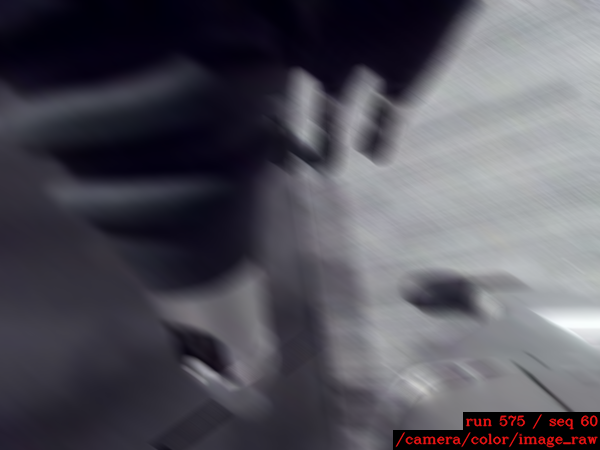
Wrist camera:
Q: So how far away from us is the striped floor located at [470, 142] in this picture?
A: Close to 54.4 cm.
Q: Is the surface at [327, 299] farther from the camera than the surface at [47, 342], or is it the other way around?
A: The surface at [327, 299], it's more distant.
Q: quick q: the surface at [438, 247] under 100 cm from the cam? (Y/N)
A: Y
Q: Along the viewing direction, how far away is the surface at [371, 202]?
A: 60.9 cm.
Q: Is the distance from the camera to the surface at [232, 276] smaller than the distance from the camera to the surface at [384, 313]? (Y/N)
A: Y
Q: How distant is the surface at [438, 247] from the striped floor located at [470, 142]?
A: Somewhere around 21.3 cm.
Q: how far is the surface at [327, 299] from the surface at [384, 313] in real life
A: Best guess: 12.5 cm.
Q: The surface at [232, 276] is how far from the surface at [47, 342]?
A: roughly 11.5 cm
